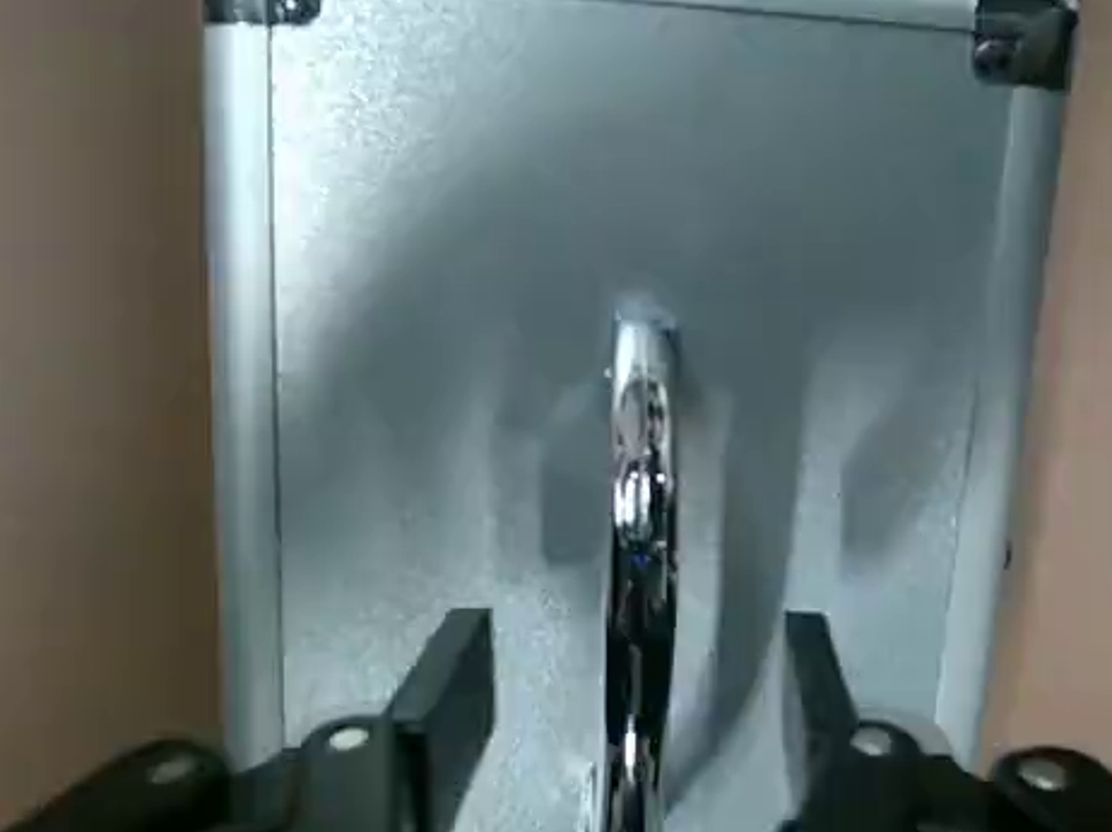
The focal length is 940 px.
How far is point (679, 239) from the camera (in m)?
0.159
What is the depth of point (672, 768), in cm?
18.1
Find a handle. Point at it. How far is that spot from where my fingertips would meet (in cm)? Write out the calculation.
Where the fingertips would meet: pixel (640, 655), depth ≈ 15.6 cm
Handle: pixel (641, 556), depth ≈ 14.2 cm
Forward = object depth - fingertip depth = 14.2 - 15.6 = -1.4 cm
Right of the fingertips ≈ 0.1 cm
Down from the fingertips ≈ -2.0 cm
Total distance = sqrt(forward^2 + right^2 + down^2) = sqrt((-1.4)^2 + 0.1^2 + (-2.0)^2) = 2.4 cm
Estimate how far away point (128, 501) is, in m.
0.329
